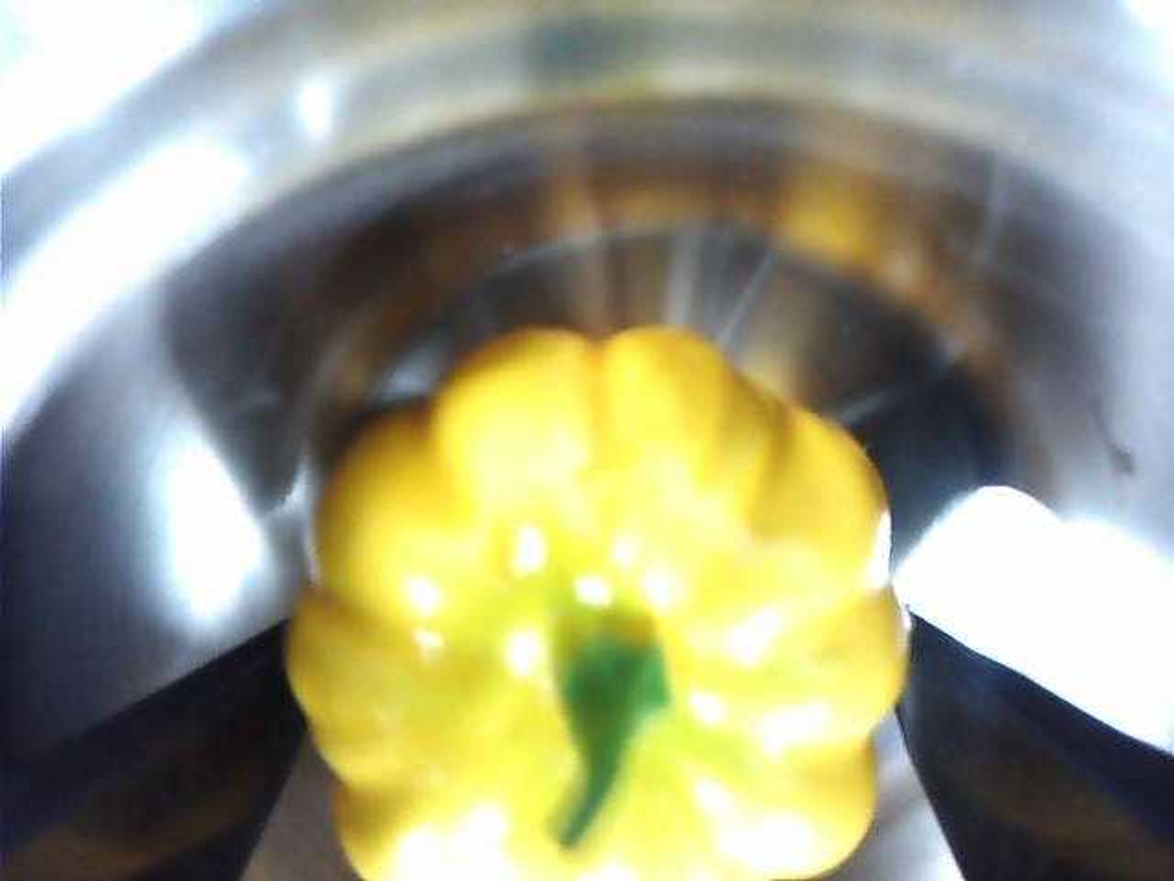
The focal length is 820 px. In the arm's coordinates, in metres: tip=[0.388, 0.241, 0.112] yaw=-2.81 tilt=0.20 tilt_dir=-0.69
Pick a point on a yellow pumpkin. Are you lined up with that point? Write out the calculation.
Yellow pumpkin: at (606, 551)
Spot straight below the gripper: (608, 636)
Gap right in the picture ≈ 0.002 m
Gap up in the picture ≈ 0.025 m
Picture right, in the arm's axes = (cos(yaw), sin(yaw)) = (cos(-2.81), sin(-2.81)) = (-0.946, -0.326)
Picture up, in the arm's axes = (-sin(yaw), cos(yaw)) = (0.326, -0.946)
Move = gap right × picture right + gap up × picture up = 0.002 × (-0.946, -0.326) + 0.025 × (0.326, -0.946) = (0.006, -0.024) m
Target = tip + move = (0.388, 0.241) + (0.006, -0.024) = (0.394, 0.217) m
Distance to move = √(0.006² + (-0.024)²) = 0.025 m
Lined up (within 0.02 m)? 0.025 ≥ 0.02, so no
